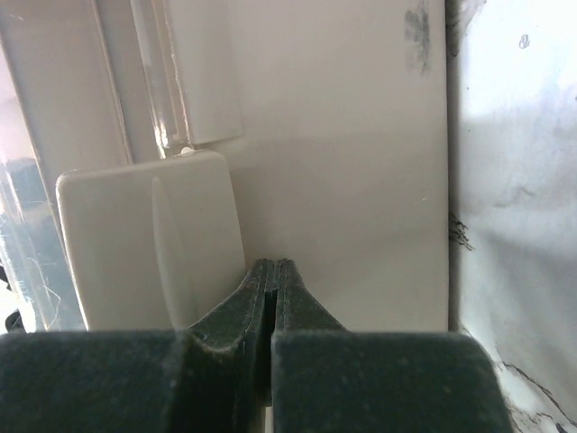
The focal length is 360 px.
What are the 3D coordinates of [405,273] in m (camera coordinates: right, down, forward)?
(0.052, 0.025, 0.161)

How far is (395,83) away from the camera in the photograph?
0.14 metres

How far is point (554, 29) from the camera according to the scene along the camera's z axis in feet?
0.29

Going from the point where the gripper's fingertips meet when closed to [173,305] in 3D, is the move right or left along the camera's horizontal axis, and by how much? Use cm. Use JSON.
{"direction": "left", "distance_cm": 3.2}

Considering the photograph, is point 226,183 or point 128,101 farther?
point 128,101

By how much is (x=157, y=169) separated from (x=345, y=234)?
0.08 meters

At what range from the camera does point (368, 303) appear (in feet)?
0.53

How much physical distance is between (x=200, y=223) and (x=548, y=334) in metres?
0.11

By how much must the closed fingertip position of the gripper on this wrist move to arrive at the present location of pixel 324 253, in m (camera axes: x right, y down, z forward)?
(0.020, -0.005, 0.002)

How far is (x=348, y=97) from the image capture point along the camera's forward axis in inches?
5.34

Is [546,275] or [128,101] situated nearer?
[546,275]

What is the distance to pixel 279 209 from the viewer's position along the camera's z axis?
14.3 centimetres

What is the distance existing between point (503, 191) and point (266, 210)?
0.09 metres

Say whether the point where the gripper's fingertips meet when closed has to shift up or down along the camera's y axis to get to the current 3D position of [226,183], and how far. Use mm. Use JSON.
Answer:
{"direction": "up", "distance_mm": 32}

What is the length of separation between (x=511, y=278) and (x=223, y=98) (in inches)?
4.74

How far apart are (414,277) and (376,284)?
1.9 cm

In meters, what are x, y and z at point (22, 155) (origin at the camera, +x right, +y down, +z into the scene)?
(-0.115, -0.027, 0.149)

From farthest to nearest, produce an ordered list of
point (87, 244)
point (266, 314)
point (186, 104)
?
1. point (186, 104)
2. point (87, 244)
3. point (266, 314)

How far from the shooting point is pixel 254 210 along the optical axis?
0.466ft

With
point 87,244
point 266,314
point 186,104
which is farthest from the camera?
point 186,104

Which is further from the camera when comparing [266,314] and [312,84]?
[312,84]

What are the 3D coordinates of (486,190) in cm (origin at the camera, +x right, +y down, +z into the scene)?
(7.3, -1.0, 13.0)

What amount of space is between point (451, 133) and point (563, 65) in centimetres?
6.7

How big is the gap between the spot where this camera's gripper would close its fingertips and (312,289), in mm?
19

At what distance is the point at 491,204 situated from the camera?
0.13 meters

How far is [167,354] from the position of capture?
0.03 metres

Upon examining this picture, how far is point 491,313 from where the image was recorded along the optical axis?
138mm
